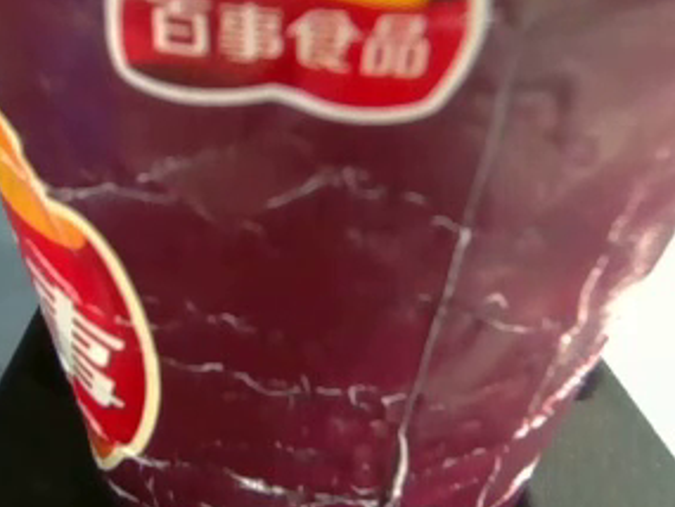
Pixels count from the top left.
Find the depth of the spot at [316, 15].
Roughly 37 mm from the viewpoint.

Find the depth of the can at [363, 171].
Roughly 43 mm from the viewpoint.

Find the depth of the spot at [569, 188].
Roughly 46 mm from the viewpoint.

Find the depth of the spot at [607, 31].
Roughly 39 mm from the viewpoint.

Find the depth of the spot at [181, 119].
Roughly 41 mm from the viewpoint.

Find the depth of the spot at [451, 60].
Roughly 39 mm from the viewpoint.

